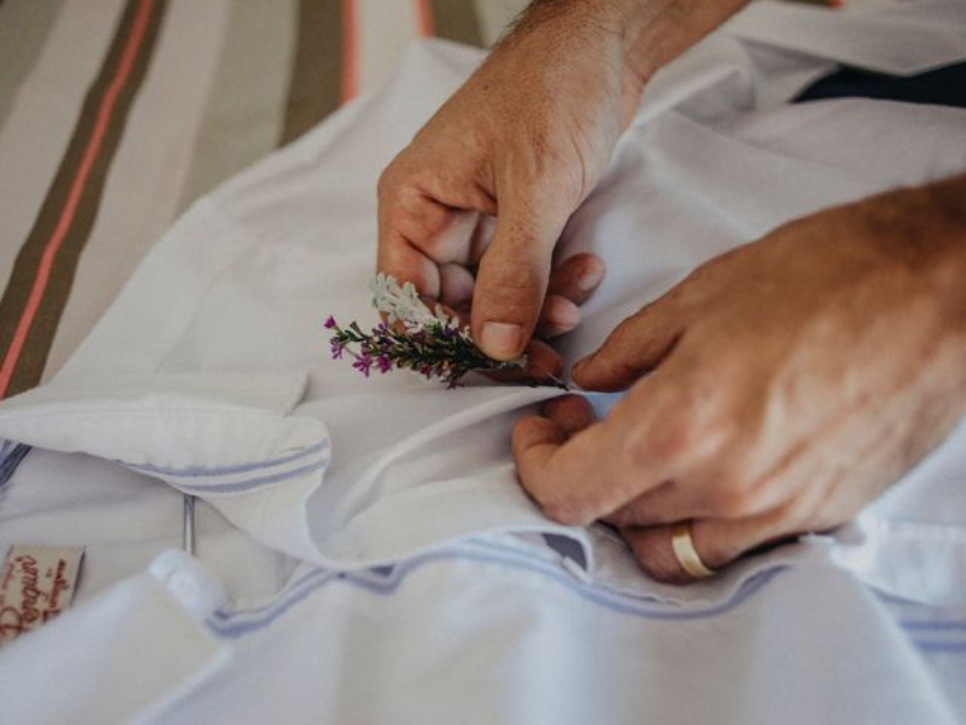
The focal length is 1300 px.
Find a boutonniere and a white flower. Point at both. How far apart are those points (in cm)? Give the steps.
Boutonniere: at (411, 339), depth: about 48.3 cm
White flower: at (405, 304), depth: about 48.2 cm
Gap across the image: about 1.3 cm
Depth gap = 48.3 - 48.2 = 0.1 cm
Total distance = sqrt(gap across the image^2 + depth gap^2) = sqrt(1.3^2 + 0.1^2) = 1.3 cm
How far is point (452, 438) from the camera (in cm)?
48.3
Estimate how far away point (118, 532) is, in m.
0.48
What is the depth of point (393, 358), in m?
0.48
